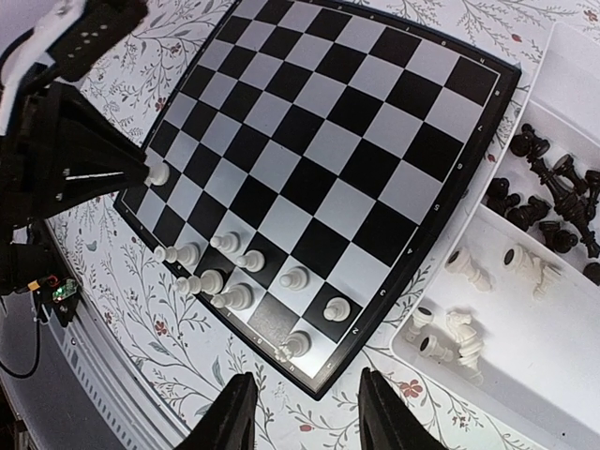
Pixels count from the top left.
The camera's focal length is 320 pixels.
**Left/right offset of the white plastic chessman seen at (422, 318) with respect to the end effector (cm)? Just the number. Count left as positive.**
-7.7

**to point at the black-and-grey checked board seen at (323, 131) how must the gripper move in left right and up down
[cm] Just the number. Count left and up as positive.**
-1.6, 5.1

**Tell the distance of the fingers tips to the white two-compartment tray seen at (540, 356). [cm] Just the number.**
18.4

**How far is the black-and-grey checked board beyond where the jaws currently end, along the gripper axis (cm)? Just the number.**
16.9

**How far forward is the white plastic chessman seen at (422, 318), measured from the fingertips along where the gripper points (cm)? Just the number.**
8.3

